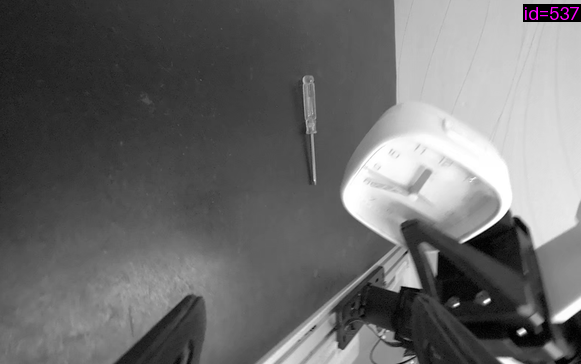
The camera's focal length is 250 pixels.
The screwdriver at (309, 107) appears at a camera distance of 0.35 metres.
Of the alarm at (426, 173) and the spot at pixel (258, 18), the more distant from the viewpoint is the spot at pixel (258, 18).
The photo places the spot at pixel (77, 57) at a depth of 0.17 metres.
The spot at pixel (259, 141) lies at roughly 0.28 metres from the camera.
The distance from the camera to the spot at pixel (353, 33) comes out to 0.45 metres.
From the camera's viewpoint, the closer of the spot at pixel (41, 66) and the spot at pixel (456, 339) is the spot at pixel (456, 339).
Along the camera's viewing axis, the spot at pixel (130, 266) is 0.19 metres out.
